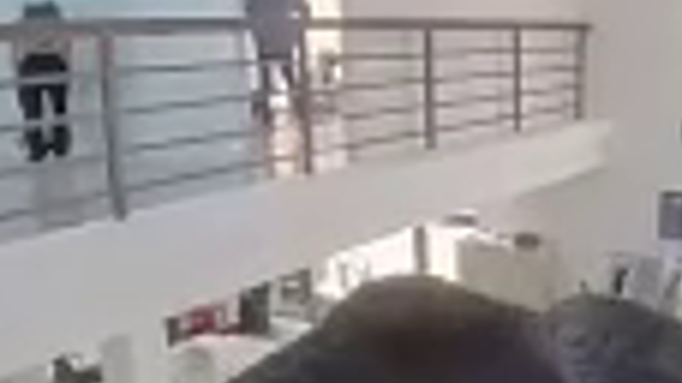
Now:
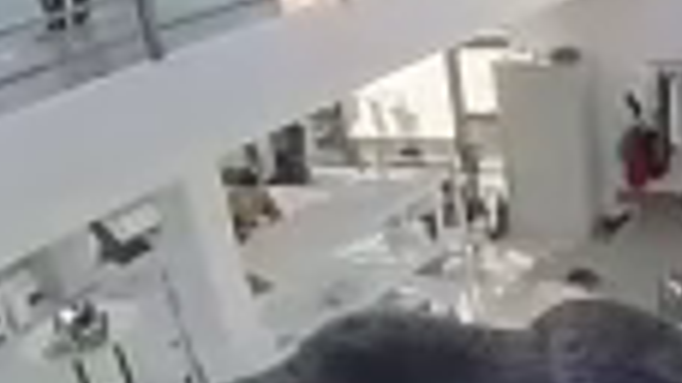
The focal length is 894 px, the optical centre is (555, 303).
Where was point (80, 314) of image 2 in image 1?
out of view
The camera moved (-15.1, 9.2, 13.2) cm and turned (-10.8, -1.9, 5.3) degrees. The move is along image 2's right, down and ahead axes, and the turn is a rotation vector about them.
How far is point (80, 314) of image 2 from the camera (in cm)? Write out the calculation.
Match in image 1: out of view, so can't triangulate
Depth ≈ 471.7 cm
